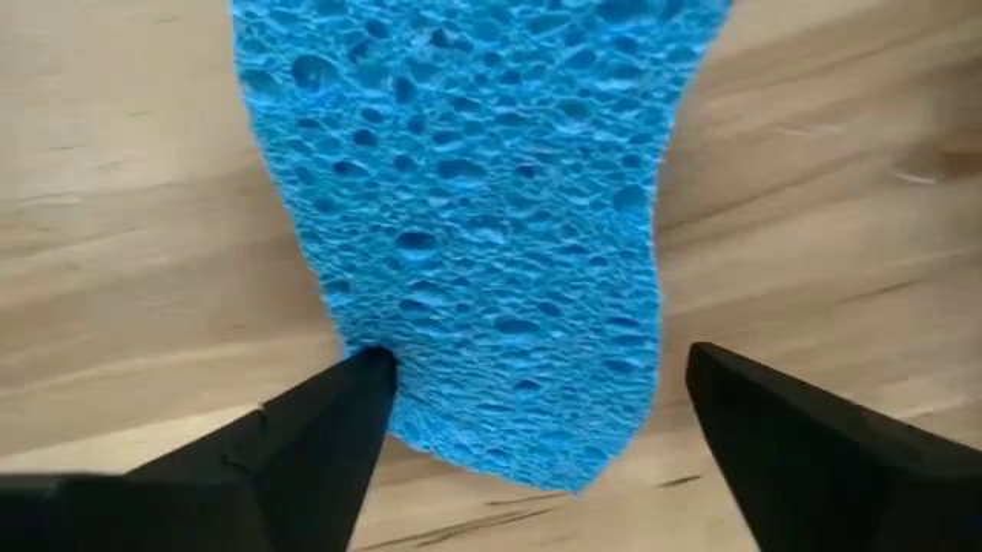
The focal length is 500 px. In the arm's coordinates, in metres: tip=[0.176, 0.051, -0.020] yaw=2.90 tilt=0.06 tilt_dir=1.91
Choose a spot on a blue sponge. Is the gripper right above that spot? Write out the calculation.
Blue sponge: at (462, 117)
Where the gripper would land: (544, 361)
Error right in the image: about -0.016 m
Error up in the image: about 0.054 m
Image right, in the arm's axes = (cos(yaw), sin(yaw)) = (cos(2.90), sin(2.90)) = (-0.971, 0.239)
Image up, in the arm's axes = (-sin(yaw), cos(yaw)) = (-0.239, -0.971)
Move = error right * image right + error up * image up = -0.016 * (-0.971, 0.239) + 0.054 * (-0.239, -0.971) = (0.003, -0.056) m
Target = tip + move = (0.176, 0.051) + (0.003, -0.056) = (0.179, -0.005) m
Distance to move = sqrt(0.003^2 + (-0.056)^2) = 0.056 m
Lined up (within 0.02 m)? 0.056 >= 0.02, so no
